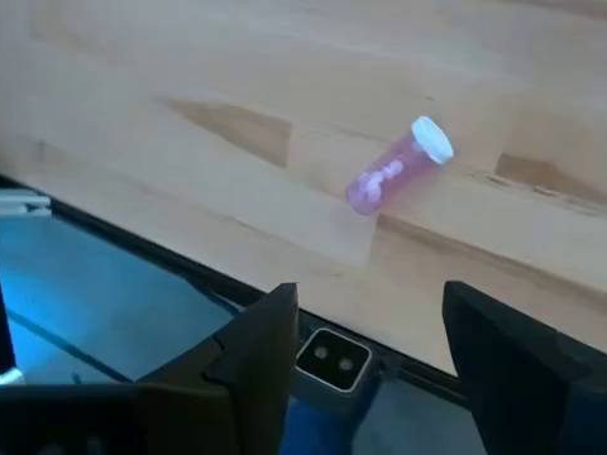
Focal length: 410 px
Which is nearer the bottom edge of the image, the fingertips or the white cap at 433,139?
The fingertips
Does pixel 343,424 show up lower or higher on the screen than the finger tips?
Lower
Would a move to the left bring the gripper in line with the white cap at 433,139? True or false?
False
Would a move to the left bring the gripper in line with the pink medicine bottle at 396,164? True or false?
False
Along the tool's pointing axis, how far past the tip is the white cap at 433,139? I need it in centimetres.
About 11.9 cm
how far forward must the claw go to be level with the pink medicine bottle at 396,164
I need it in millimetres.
About 144 mm
